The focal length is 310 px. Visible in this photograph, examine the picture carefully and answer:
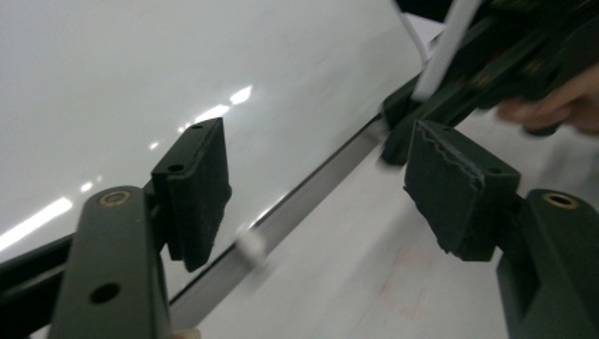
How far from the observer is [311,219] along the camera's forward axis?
0.794ft

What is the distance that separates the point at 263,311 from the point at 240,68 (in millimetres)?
166

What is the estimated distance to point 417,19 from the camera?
1.652 ft

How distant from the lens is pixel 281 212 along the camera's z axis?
24.6 centimetres

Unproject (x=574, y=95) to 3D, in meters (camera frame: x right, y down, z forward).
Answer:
(0.156, -0.042, 0.173)

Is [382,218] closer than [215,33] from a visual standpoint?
No

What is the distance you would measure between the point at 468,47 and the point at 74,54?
226 millimetres

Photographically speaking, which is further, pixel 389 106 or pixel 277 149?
pixel 277 149

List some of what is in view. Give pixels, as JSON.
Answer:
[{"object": "marker", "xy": [445, 48]}]

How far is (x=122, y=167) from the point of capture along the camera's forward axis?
0.169 meters

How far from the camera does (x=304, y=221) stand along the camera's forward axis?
0.241m

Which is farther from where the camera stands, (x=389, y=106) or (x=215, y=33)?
(x=215, y=33)

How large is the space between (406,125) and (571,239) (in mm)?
116

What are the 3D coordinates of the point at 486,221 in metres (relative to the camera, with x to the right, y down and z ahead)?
(0.049, 0.013, 0.079)

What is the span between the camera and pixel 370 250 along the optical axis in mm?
225

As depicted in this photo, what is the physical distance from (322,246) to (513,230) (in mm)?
163

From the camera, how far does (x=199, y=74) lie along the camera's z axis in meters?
0.202

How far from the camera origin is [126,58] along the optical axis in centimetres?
18.1
